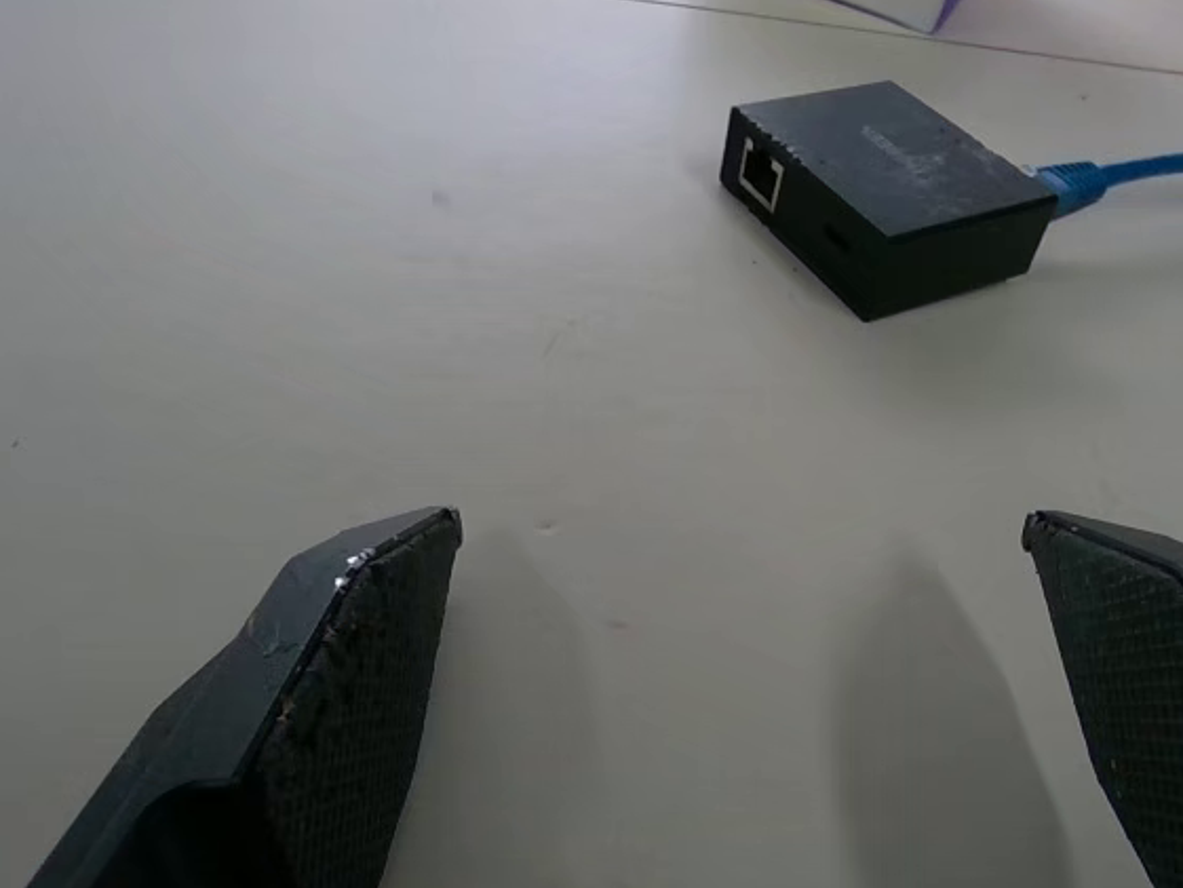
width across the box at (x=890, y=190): 0.069 metres.
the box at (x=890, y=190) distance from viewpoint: 0.164 metres.
